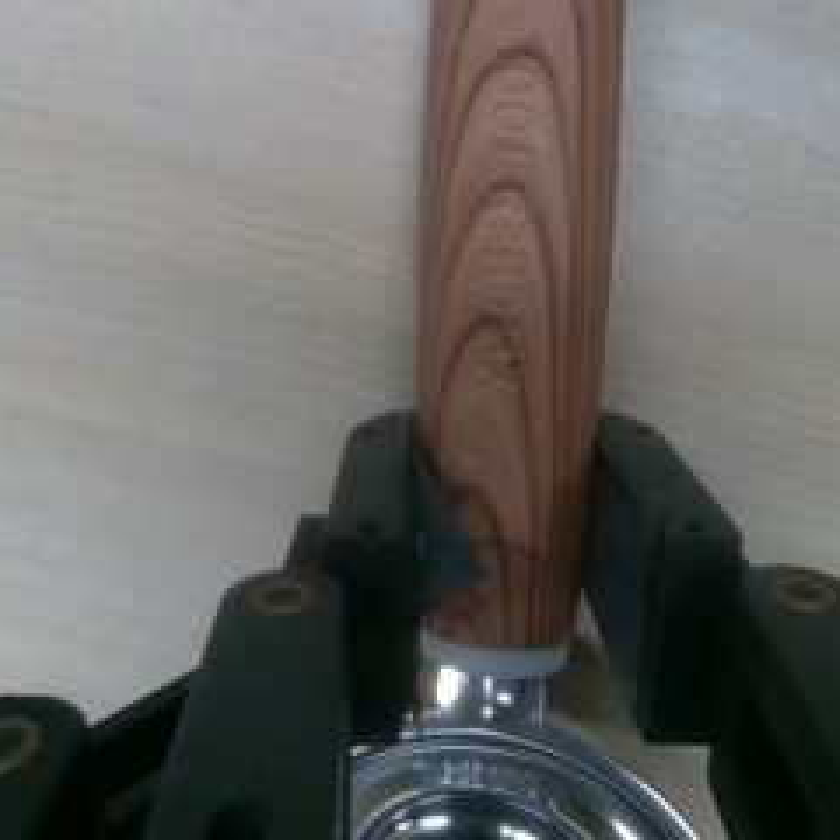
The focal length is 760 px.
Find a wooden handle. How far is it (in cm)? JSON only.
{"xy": [526, 54], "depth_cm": 7.8}
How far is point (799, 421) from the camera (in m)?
0.11
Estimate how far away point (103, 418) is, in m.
0.12
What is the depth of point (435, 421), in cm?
9.1
